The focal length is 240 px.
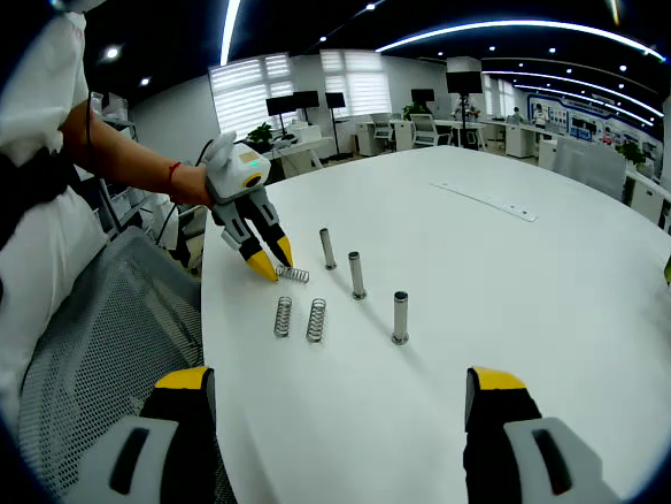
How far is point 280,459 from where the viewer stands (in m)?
0.134

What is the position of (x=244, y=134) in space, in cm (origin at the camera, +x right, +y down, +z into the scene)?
(-174.5, -225.0, 400.1)

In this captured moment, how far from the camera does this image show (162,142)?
3.281 metres

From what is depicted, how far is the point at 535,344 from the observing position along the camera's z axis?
16.9 cm

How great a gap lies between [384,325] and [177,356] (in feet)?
0.872

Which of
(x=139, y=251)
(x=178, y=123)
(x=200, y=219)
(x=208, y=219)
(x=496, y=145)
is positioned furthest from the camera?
(x=496, y=145)

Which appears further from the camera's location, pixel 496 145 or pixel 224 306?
pixel 496 145

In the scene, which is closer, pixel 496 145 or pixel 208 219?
pixel 208 219

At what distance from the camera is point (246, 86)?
141.93 inches

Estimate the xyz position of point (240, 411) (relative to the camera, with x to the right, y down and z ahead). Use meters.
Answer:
(-0.088, 0.145, 0.176)

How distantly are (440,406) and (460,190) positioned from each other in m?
0.525

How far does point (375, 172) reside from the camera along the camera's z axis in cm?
77.6

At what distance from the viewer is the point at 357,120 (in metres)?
4.761

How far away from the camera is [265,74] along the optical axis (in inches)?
143.21

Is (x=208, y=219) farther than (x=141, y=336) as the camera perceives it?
Yes

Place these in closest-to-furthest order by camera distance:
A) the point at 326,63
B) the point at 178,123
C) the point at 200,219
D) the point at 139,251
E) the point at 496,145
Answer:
the point at 139,251
the point at 200,219
the point at 178,123
the point at 326,63
the point at 496,145

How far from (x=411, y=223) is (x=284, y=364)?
32.4 cm

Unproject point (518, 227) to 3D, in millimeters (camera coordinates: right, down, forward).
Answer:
(341, -49, 357)

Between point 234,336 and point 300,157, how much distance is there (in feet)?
9.693

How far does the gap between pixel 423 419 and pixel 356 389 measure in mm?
64

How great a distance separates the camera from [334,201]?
22.92 inches

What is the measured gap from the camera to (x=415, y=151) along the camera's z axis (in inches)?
40.72

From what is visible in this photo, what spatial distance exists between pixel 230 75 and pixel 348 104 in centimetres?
256.0
